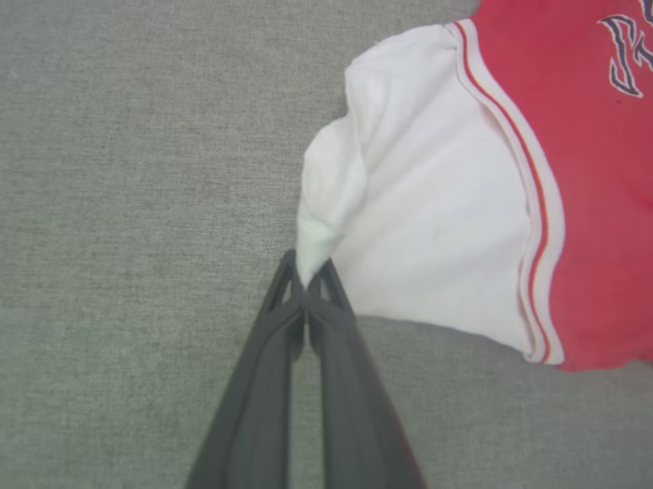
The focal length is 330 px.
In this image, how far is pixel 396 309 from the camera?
0.478 feet

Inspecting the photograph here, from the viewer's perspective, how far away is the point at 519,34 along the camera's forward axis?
190 millimetres

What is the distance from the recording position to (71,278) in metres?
0.135

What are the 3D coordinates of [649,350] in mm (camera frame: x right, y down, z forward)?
(148, 49, 148)

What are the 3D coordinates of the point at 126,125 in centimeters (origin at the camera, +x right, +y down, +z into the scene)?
(-9.5, -5.7, 15.4)

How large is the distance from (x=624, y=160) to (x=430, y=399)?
0.533 feet

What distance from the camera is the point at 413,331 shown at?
144 mm

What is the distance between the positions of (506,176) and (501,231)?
0.093 feet

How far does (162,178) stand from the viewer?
0.487 feet

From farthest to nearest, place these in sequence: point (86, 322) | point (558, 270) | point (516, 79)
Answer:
point (516, 79), point (558, 270), point (86, 322)

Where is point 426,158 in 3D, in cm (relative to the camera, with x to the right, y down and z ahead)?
(4.8, -4.2, 15.9)

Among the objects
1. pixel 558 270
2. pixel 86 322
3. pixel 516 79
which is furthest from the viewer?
pixel 516 79

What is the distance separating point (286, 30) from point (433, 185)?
0.120m

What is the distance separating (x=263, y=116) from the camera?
16.1cm

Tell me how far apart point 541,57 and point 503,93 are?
44 millimetres

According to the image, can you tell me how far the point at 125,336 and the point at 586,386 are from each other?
0.647 feet

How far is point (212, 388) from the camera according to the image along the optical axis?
131mm

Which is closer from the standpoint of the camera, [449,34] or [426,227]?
[426,227]

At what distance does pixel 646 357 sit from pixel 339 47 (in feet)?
0.707

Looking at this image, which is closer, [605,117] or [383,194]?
[383,194]

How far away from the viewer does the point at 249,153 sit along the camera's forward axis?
0.508 feet

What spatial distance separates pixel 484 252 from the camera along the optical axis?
152 mm

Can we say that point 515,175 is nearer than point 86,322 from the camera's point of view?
No
